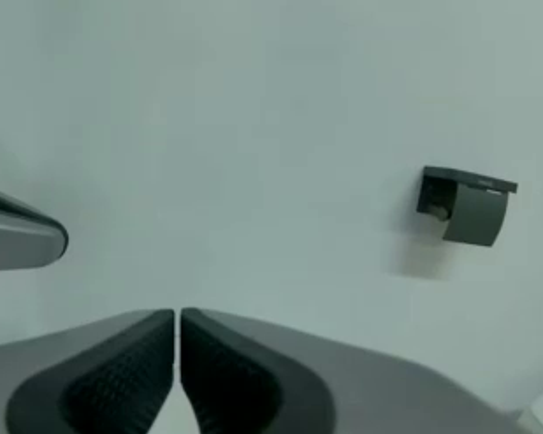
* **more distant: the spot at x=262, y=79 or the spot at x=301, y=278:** The spot at x=301, y=278
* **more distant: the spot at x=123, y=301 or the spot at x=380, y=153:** The spot at x=123, y=301
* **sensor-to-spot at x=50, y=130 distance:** 56 centimetres
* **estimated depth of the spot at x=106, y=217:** 61 centimetres
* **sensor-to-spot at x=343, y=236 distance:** 61 centimetres
